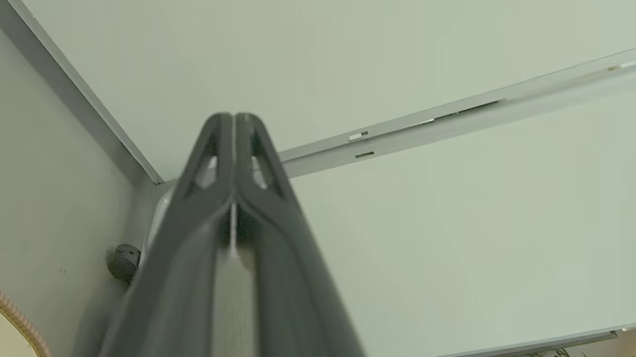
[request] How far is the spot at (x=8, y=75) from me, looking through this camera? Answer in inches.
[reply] I'd say 24.6in.
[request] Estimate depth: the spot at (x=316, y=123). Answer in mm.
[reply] Somewhere near 839mm.
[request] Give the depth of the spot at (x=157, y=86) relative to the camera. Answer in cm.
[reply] About 73.2cm.
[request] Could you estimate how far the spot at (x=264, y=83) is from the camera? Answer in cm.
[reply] About 75.7cm.
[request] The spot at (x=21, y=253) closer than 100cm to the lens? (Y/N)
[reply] Y
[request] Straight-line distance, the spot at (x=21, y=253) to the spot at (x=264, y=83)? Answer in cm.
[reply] Approximately 43.8cm.
